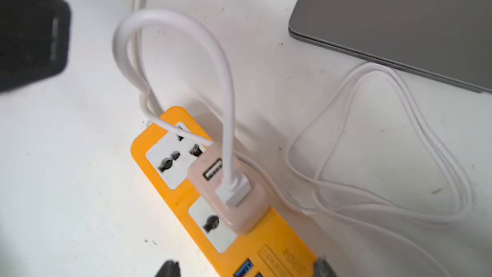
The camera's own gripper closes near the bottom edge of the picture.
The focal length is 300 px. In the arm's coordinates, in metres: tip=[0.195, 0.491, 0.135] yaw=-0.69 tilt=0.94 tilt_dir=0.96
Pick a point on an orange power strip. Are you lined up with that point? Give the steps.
Orange power strip: pixel (263, 261)
Going straight down, the gripper lands at: (258, 273)
Offset right in the picture ≈ 0.003 m
Offset up in the picture ≈ 0.005 m
Picture right, in the arm's axes = (cos(yaw), sin(yaw)) = (cos(-0.69), sin(-0.69)) = (0.771, -0.637)
Picture up, in the arm's axes = (-sin(yaw), cos(yaw)) = (0.637, 0.771)
Move = offset right × picture right + offset up × picture up = 0.003 × (0.771, -0.637) + 0.005 × (0.637, 0.771) = (0.005, 0.002) m
Target = tip + move = (0.195, 0.491) + (0.005, 0.002) = (0.200, 0.493) m
Length of the move = √(0.005² + 0.002²) = 0.005 m
Lined up (within 0.02 m)? 0.005 < 0.02, so yes
